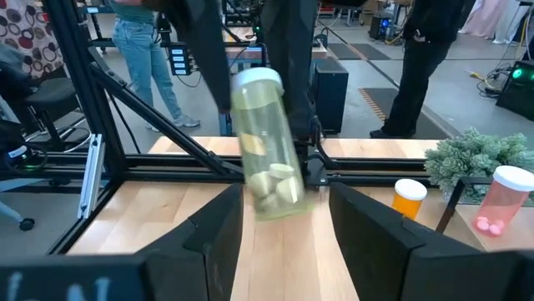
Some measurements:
(1) If the pale yellow bottle seen at (271,167) and the pink bottle seen at (512,185) were accidentally swapped, on which side of the pale yellow bottle seen at (271,167) would the pink bottle seen at (512,185) then be, right or left?
Solution: left
(2) Towing the pink bottle seen at (512,185) and the pale yellow bottle seen at (271,167) away from the lens together, is the pink bottle seen at (512,185) the trailing one?
Solution: no
(3) If the robot turned its wrist camera as little as possible so that the pink bottle seen at (512,185) ended up dead centre, would it turn left or right?
Solution: right
